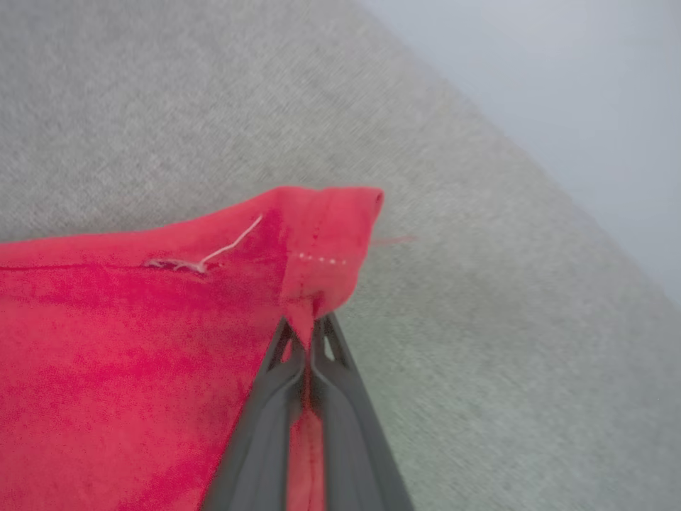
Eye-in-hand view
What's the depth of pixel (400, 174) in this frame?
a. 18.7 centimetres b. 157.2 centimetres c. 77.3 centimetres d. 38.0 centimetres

a

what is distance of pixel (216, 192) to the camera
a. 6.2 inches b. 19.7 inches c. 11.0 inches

a

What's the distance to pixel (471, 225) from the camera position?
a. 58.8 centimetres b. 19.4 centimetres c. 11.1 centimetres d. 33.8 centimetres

b

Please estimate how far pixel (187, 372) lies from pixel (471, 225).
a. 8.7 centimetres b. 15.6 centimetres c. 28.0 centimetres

b

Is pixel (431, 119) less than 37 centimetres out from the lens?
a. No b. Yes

b

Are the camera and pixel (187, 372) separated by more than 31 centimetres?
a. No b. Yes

a

